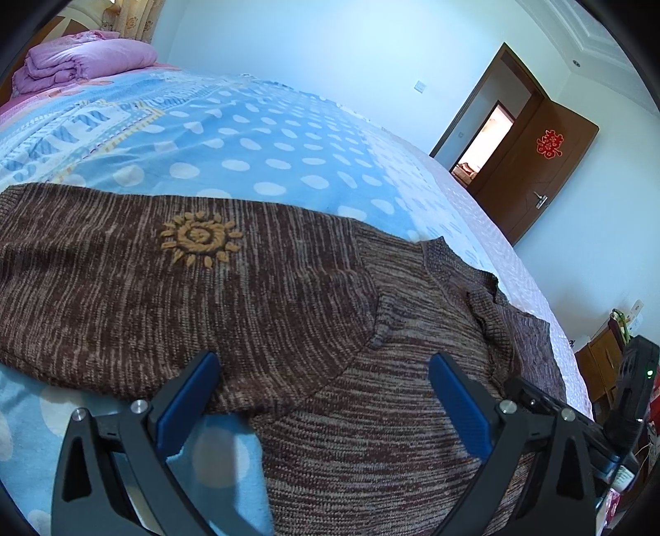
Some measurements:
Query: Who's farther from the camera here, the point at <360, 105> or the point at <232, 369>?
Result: the point at <360, 105>
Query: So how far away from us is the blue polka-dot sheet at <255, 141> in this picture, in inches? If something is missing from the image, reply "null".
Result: ~11.5 inches
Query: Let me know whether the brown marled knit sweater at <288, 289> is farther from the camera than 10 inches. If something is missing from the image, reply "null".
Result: no
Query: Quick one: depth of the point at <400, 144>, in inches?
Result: ~31.5 inches
